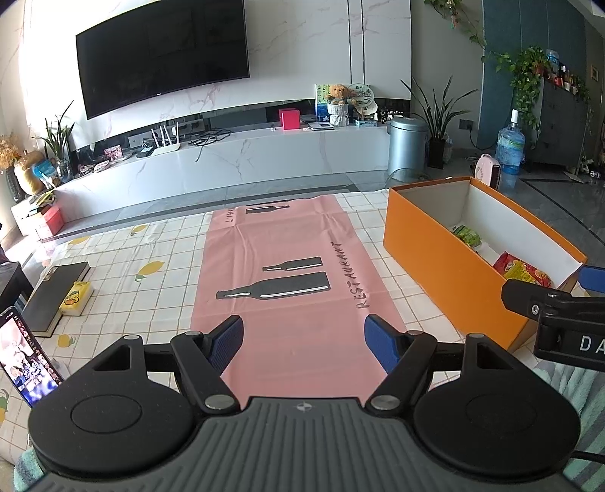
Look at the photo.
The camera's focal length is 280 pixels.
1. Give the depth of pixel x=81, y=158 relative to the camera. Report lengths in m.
1.639
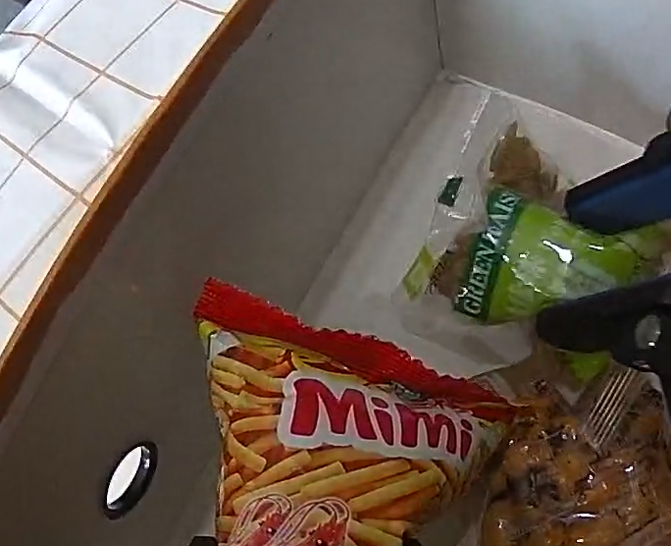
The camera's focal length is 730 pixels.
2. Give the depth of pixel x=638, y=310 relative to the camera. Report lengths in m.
0.136
